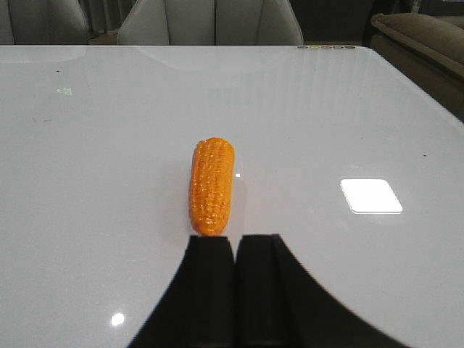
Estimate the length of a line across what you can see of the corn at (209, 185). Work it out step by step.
Real span ≈ 4.0 cm
Edges: (190, 184), (232, 188)
Span in the image = √((232 − 190)² + (188 − 184)²) = 42 px
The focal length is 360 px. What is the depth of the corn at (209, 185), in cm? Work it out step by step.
Distance = focal length × real span / span in the image = 360 × 4.0 / 42 = 34.3 cm
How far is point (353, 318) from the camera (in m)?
0.07
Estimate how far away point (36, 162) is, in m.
0.43
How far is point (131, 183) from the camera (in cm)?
39.9
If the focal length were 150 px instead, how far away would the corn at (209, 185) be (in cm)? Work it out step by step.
Distance = focal length × real span / span in the image = 150 × 4.0 / 42 = 14.3 cm
